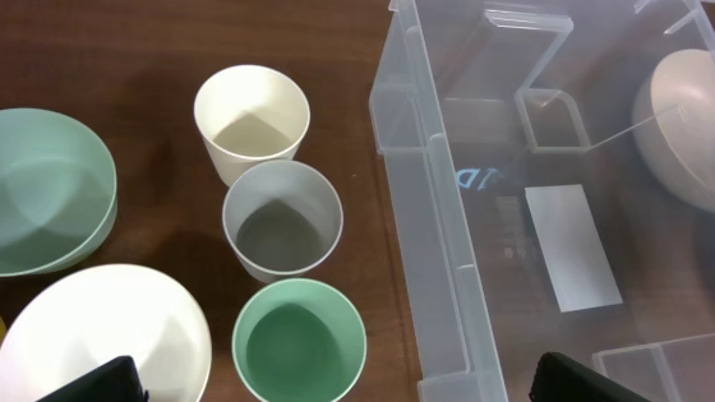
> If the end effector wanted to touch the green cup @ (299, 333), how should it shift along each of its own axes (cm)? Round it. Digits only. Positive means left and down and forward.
3, 14, 18
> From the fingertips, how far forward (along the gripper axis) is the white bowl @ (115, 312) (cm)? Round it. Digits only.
16
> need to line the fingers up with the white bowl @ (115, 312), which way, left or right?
left
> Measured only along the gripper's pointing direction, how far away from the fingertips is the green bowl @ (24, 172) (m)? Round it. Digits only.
0.23
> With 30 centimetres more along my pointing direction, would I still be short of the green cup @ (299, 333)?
no
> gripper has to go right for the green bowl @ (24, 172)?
no
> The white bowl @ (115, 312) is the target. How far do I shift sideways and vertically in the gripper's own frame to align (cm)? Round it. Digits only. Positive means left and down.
16, 11
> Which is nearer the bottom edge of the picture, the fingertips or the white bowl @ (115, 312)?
the fingertips
